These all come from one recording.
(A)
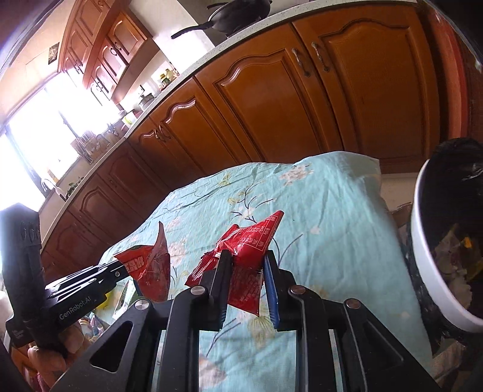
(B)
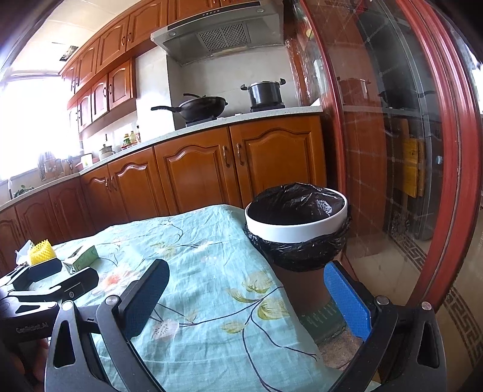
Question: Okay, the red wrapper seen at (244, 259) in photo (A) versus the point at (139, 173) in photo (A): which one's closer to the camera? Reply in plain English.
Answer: The red wrapper seen at (244, 259) in photo (A), it seems.

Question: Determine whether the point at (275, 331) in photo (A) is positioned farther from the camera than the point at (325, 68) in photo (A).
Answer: No

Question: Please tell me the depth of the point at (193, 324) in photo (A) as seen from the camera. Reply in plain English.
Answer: Looks like 5.7 cm.

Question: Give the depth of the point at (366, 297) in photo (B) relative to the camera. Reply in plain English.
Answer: I'd estimate 6.5 cm.

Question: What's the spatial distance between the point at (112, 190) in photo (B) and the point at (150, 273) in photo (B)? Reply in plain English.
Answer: It's about 135.3 cm.

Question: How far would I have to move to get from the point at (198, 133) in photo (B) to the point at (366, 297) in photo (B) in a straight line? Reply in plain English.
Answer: Around 96.3 cm.

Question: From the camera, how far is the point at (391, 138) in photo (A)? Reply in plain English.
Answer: The depth is 51.1 cm.

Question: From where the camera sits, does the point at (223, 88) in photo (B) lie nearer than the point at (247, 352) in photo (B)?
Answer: No

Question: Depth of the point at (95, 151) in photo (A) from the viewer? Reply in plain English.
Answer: Roughly 121.0 cm from the viewpoint.

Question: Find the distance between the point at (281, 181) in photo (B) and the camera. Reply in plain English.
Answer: It's about 91.5 cm away.

